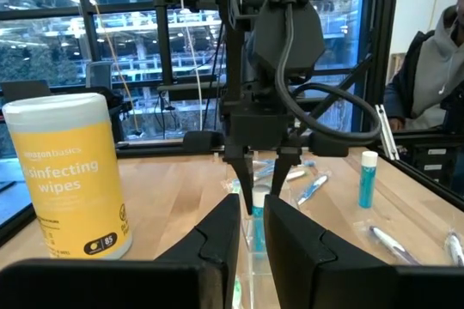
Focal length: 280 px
> Would the small blue bottle near x=369, y=158 need a longer hook than the yellow cylindrical canister to pull it in to the camera?
Yes.
> Which side of the small blue bottle near x=369, y=158, left or right in the camera view, faces away from the yellow cylindrical canister?
Right.
> In standard image pixel coordinates, would the check x(the small blue bottle near x=369, y=158) > x(the yellow cylindrical canister) pass?
Yes.
> If the true camera distance of the yellow cylindrical canister were mistakenly recorded as the distance of the small blue bottle near x=369, y=158, would the recorded value for the small blue bottle near x=369, y=158 be too high or too low?
Too low.
